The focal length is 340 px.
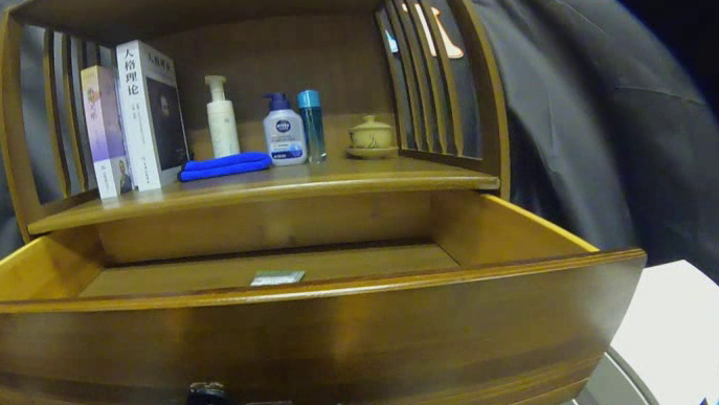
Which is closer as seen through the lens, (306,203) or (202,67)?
(306,203)

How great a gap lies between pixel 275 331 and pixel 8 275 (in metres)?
0.306

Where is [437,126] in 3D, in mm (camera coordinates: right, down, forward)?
(120, -131, 487)

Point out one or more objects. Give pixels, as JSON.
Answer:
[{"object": "small flat packet", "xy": [277, 278]}]

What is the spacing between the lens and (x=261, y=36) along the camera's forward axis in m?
0.602

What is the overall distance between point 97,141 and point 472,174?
0.483 meters

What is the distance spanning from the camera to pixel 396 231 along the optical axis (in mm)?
492

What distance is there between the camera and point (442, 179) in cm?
33.7

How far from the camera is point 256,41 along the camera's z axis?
0.603m

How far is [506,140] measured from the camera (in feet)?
1.113

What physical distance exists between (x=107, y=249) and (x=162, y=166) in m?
0.167

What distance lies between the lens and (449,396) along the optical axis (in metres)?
0.153

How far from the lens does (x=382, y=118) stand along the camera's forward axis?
667 millimetres

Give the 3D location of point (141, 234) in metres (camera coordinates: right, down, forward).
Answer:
(-0.302, 0.041, 0.411)

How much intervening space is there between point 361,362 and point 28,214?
41.6 centimetres

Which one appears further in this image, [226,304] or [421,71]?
[421,71]

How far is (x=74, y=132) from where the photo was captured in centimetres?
38.2

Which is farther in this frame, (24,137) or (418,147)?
(418,147)
